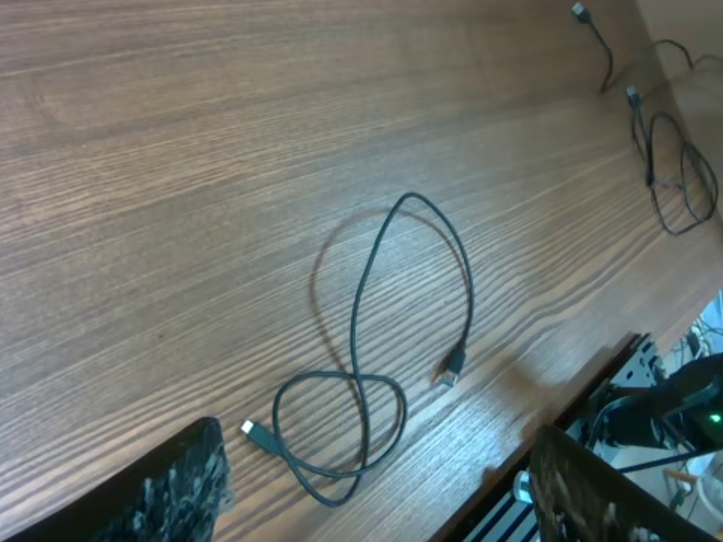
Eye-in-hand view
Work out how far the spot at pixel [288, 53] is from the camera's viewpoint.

Roughly 0.434 m

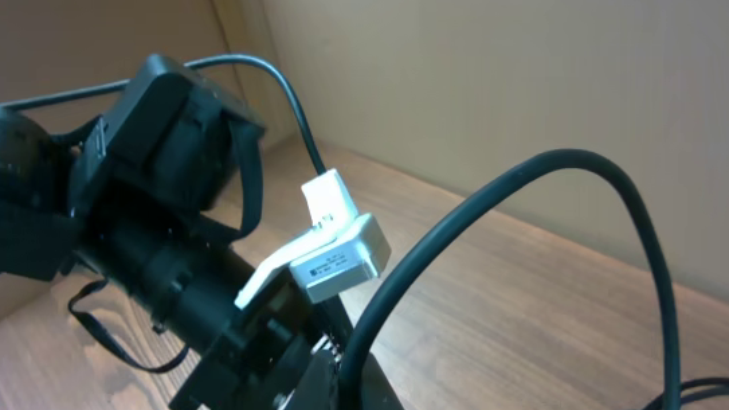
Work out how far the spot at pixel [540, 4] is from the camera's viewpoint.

Roughly 0.551 m

